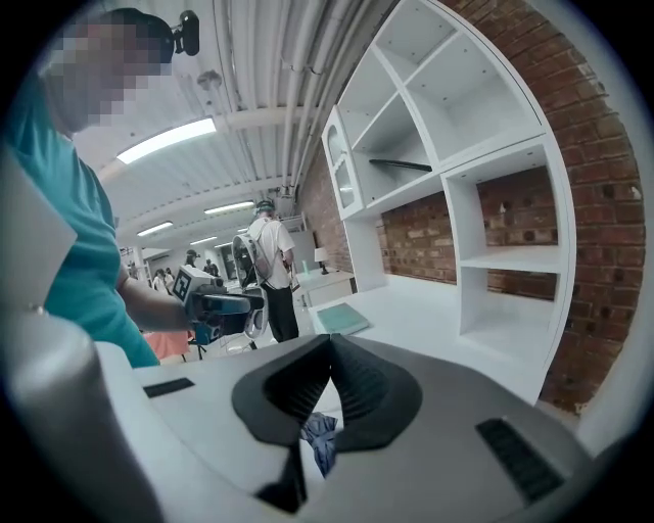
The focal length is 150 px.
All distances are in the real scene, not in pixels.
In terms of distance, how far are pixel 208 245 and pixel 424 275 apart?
504.6 centimetres

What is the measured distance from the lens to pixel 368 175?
70.2cm

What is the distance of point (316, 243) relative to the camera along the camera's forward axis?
10.070ft

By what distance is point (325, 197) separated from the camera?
2044 mm

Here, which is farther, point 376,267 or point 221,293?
point 376,267

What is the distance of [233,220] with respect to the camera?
3981mm

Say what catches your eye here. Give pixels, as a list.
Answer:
- umbrella (322, 434)

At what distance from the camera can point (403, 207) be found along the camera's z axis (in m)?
0.838

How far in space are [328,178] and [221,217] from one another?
3731 mm

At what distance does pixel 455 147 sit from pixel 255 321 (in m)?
0.693

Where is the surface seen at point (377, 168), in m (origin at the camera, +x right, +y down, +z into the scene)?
(0.254, -0.488, 0.716)

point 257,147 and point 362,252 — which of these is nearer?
point 362,252

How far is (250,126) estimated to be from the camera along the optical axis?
135.4 centimetres

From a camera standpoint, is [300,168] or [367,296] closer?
[367,296]

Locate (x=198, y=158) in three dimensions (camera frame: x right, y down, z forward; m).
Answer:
(-2.028, -1.602, 1.717)

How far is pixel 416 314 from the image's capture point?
598 millimetres

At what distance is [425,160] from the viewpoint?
0.553 meters

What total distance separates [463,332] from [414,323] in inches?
7.65
